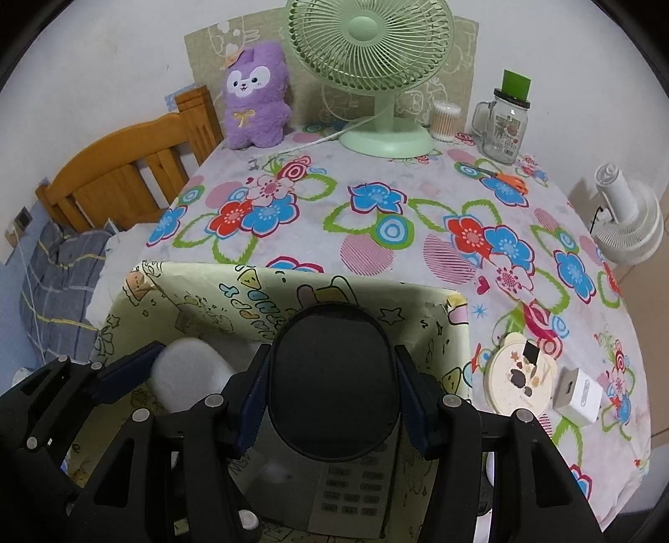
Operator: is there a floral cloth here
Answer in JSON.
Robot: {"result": true}
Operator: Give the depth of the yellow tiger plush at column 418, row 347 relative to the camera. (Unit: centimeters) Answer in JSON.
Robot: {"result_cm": null}
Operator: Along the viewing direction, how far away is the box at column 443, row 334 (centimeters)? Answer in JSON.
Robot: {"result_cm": 10.8}
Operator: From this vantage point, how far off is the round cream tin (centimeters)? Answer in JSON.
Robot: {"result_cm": 16.1}
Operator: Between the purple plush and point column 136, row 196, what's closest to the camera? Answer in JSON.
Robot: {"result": "purple plush"}
